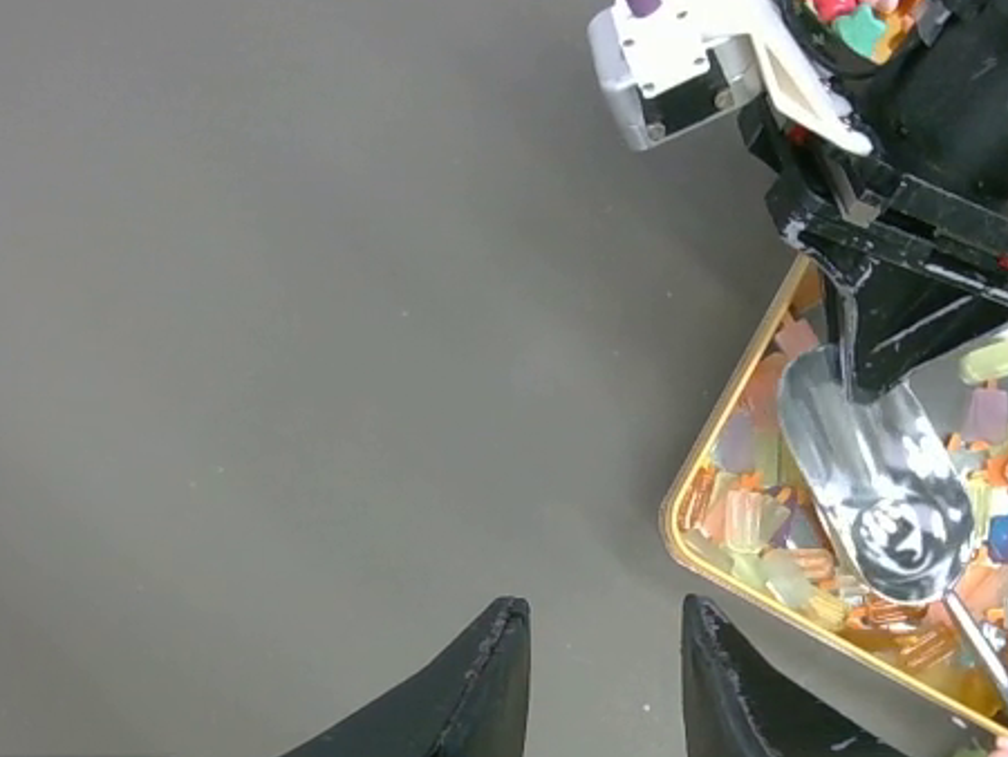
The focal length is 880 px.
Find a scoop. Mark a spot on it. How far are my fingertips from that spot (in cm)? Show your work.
Where the fingertips would meet: pixel (601, 618), depth ≈ 14.9 cm
Scoop: pixel (890, 493), depth ≈ 37.9 cm
Ahead = object depth - fingertip depth = 37.9 - 14.9 = 23.0 cm
Right of the fingertips ≈ 12.7 cm
Down from the fingertips ≈ -2.4 cm
Distance = sqrt(ahead^2 + right^2 + down^2) = sqrt(23.0^2 + 12.7^2 + (-2.4)^2) = 26.4 cm
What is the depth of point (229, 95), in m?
0.41
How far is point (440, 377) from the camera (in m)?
0.40
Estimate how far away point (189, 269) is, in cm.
40.3
